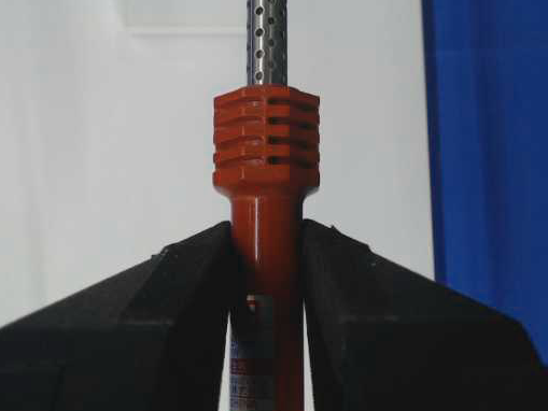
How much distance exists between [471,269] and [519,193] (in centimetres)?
4.5

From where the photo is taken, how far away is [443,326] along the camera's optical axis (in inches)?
3.09

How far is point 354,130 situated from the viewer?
332mm

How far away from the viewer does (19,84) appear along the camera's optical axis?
0.314m

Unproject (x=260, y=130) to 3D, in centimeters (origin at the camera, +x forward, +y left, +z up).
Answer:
(14.5, 0.3, 1.5)

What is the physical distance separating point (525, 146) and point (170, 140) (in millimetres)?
172

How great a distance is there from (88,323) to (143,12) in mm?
263

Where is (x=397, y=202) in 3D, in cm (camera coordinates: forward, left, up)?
(33.4, -5.9, 0.1)

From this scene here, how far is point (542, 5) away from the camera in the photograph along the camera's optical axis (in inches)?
13.58

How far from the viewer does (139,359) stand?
0.073 metres

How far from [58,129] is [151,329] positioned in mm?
258

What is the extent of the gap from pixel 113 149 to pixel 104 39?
5.0cm

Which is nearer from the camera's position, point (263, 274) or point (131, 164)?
point (263, 274)

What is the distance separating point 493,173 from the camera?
342 millimetres

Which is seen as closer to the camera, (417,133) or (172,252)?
(172,252)

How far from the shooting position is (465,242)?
340 millimetres

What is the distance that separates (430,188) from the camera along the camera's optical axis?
0.338 m

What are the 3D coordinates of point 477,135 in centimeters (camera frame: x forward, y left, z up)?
(34.1, -9.9, 3.4)

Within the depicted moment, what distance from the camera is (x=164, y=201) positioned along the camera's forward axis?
32.3 centimetres

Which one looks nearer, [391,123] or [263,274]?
[263,274]

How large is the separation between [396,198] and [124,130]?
0.131 meters
